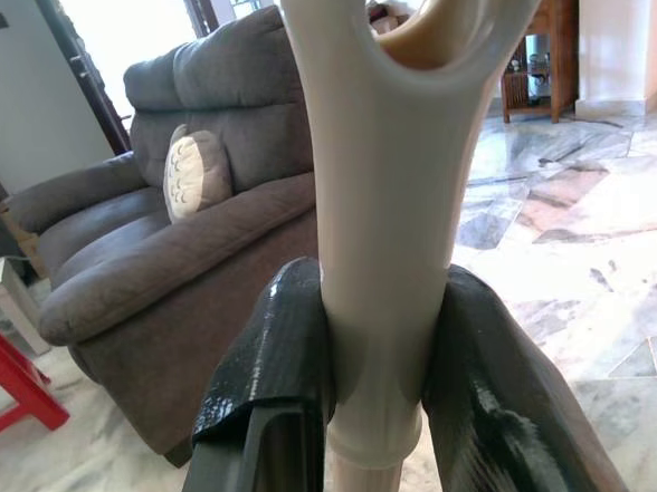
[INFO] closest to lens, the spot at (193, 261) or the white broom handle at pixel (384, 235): white broom handle at pixel (384, 235)
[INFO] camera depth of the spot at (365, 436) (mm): 92
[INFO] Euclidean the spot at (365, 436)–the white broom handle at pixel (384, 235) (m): 0.050
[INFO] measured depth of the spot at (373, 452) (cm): 9.7
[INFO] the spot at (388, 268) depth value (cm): 6.5
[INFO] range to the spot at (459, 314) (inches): 2.8
